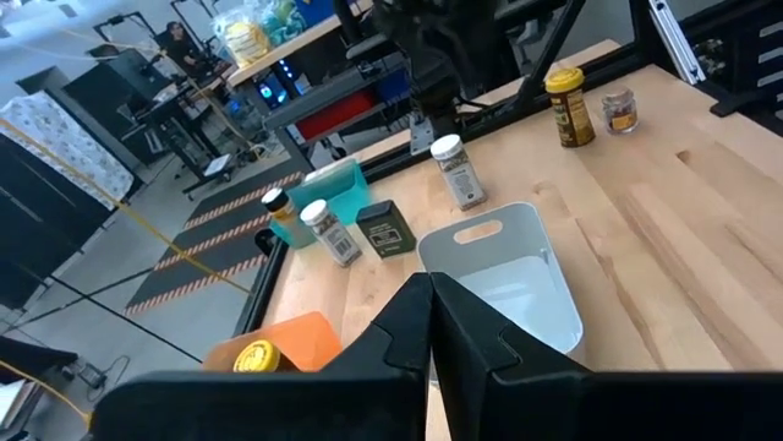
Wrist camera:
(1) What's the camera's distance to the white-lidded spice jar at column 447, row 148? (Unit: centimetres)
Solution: 54.7 cm
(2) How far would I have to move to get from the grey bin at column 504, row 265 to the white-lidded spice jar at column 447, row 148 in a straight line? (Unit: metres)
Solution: 0.177 m
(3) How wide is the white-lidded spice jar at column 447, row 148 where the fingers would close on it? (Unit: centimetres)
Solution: 4.1 cm
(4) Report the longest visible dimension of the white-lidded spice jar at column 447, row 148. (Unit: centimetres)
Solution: 11.4 cm
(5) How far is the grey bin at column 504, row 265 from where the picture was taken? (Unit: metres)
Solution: 0.484 m
